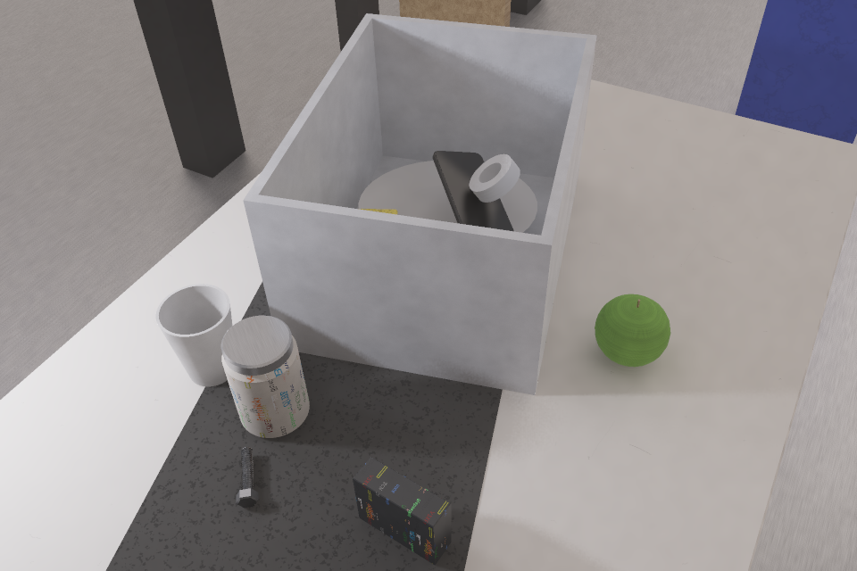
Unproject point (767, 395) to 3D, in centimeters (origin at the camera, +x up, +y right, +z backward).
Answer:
(-11.9, 36.7, -86.4)

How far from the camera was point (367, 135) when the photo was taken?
109.8 cm

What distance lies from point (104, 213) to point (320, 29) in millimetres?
1271

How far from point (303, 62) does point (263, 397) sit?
2482mm

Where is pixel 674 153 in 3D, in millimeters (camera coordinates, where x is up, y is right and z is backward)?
(197, 365, -1183)

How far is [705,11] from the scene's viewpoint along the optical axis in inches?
128.35

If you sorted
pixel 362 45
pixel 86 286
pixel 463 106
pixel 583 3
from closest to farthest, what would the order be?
pixel 362 45
pixel 463 106
pixel 86 286
pixel 583 3

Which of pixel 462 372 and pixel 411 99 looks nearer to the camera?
pixel 462 372

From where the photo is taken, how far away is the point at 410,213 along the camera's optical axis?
1.016 meters

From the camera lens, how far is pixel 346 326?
87.0 cm

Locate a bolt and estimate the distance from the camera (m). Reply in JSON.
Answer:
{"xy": [246, 490], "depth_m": 0.776}

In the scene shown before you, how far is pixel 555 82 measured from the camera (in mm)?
1037

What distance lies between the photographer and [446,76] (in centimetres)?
107.0

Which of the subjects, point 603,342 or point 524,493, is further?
point 603,342

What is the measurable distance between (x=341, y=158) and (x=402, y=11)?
6.481 ft

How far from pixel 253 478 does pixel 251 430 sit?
2.22 inches

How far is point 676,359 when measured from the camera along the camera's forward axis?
903mm

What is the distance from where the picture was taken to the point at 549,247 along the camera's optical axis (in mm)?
719
